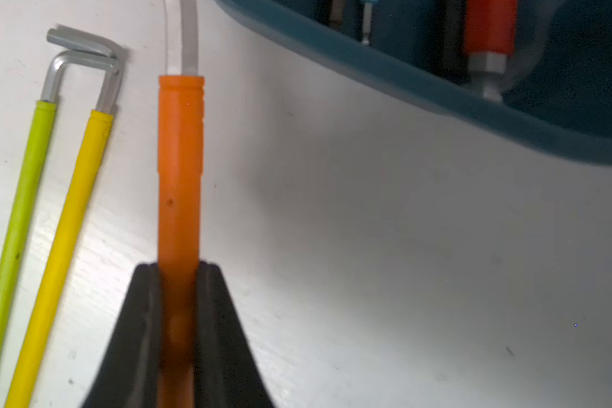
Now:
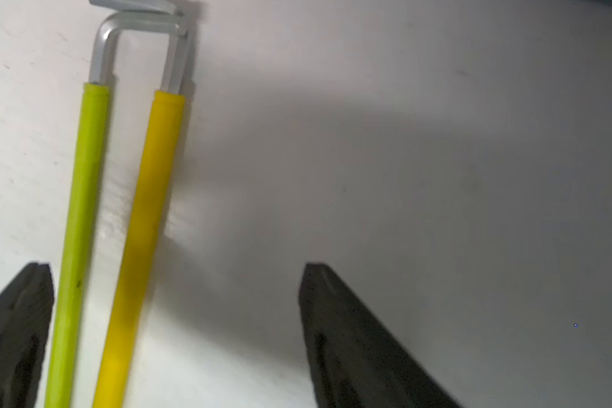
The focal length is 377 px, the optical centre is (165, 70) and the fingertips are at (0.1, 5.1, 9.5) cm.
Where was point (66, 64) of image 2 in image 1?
[22, 85]
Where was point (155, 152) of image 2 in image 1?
[88, 156]
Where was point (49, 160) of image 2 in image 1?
[0, 159]
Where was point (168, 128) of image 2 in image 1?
[99, 138]
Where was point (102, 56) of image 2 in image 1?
[53, 81]
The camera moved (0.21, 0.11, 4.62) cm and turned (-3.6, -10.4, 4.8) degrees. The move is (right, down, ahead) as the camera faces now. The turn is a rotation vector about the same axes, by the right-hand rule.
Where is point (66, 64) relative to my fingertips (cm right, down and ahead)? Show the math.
In image 1: (22, 85)
Lens distortion: small
With the camera's turn undone = (22, 85) rotated by (3.6, 10.4, -4.8) degrees = (97, 70)
Disparity in x = 97 - 66 = 31 px
Pixels from centre = 97 - 165 = -68 px
Depth = (focal length × move right - pixels from centre × move ahead) / disparity = (377 × 0.21 - (-68) × 4.62) / 31 = (79.17 - (-314.16)) / 31 = 393.33 / 31 = 12.7 cm
Right of the camera = (x - centre x) × depth / focal length = (66 - 165) × 12.7 / 377 = -3.3 cm
Down from the camera = (y - centre y) × depth / focal length = (64 - 70) × 12.7 / 377 = -0.2 cm
Offset = (right, down, depth) - fingertips = (-3.3, -0.2, 12.7) - (0.1, 5.1, 9.5) = (-3.4, -5.3, 3.2) cm
Between the fingers? no
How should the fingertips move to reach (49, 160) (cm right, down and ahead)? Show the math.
In image 1: (0, 159)
Lens distortion: small
With the camera's turn undone = (0, 159) rotated by (3.6, 10.4, -4.8) degrees = (84, 140)
Disparity in x = 84 - 49 = 35 px
Pixels from centre = 84 - 165 = -81 px
Depth = (focal length × move right - pixels from centre × move ahead) / disparity = (377 × 0.21 - (-81) × 4.62) / 35 = (79.17 - (-374.22)) / 35 = 453.39 / 35 = 13.0 cm
Right of the camera ≈ -4.0 cm
Down from the camera ≈ 2.9 cm
Offset = (right, down, depth) - fingertips = (-4.0, 2.9, 13.0) - (0.1, 5.1, 9.5) = (-4.1, -2.2, 3.5) cm
Between the fingers? no
